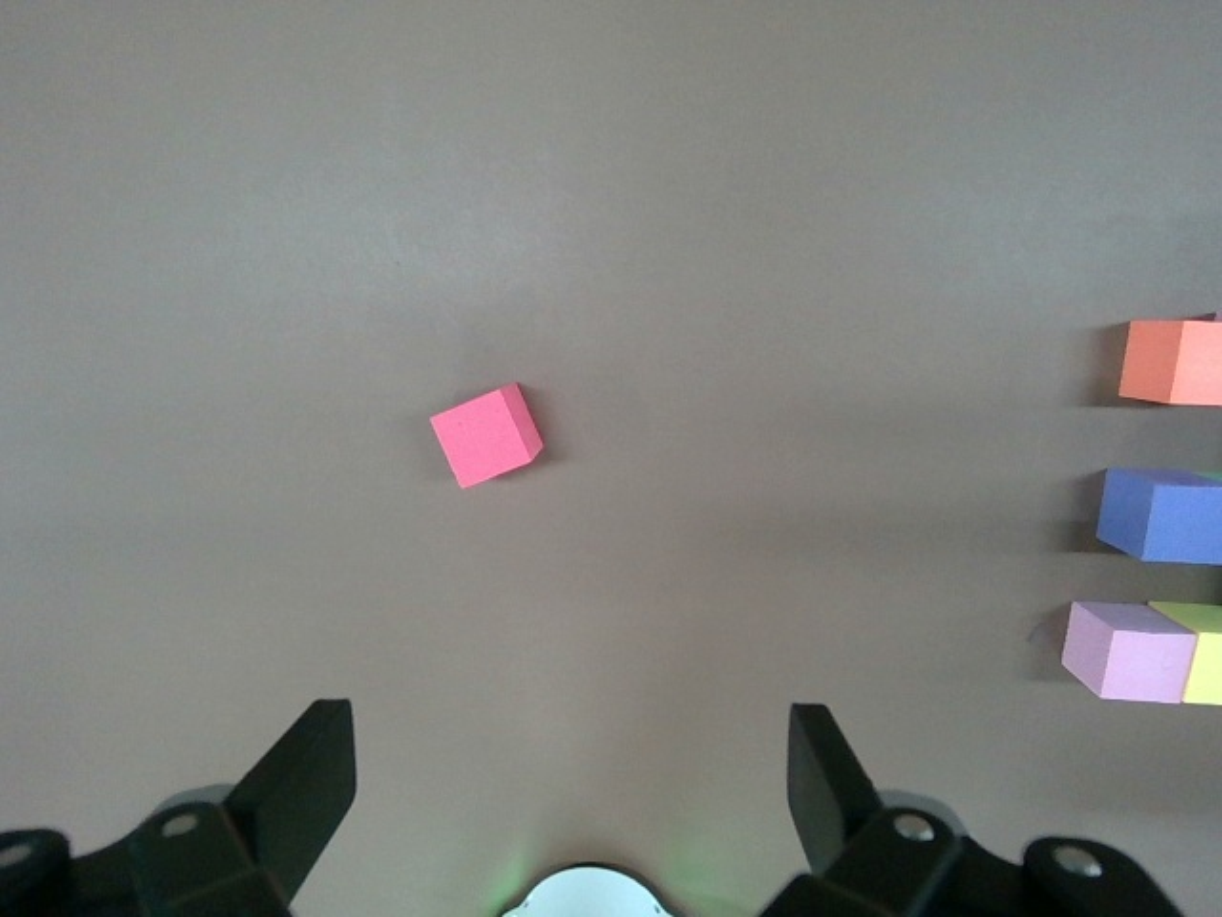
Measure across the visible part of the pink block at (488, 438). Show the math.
Real size ~ 5.9 cm
Edges: (473, 401), (503, 473)
Apparent size = sqrt((503 - 473)**2 + (473 - 401)**2) = 78 px
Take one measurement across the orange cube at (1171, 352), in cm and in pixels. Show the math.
Real size ~ 6.0 cm
Edges: (1170, 404), (1173, 322)
Apparent size = sqrt((1173 - 1170)**2 + (404 - 322)**2) = 82 px
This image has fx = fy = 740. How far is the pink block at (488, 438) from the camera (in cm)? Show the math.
Distance from the camera = focal length * real size / apparent size = 740 * 5.9 / 78 = 56.0 cm
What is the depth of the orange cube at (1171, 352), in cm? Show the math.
Distance from the camera = focal length * real size / apparent size = 740 * 6.0 / 82 = 54.1 cm
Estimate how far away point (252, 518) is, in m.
0.65
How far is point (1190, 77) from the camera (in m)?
0.54
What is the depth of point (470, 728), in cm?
68.5
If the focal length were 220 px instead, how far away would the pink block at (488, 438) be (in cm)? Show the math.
Distance from the camera = focal length * real size / apparent size = 220 * 5.9 / 78 = 16.6 cm
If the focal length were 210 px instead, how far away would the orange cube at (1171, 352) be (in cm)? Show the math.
Distance from the camera = focal length * real size / apparent size = 210 * 6.0 / 82 = 15.4 cm
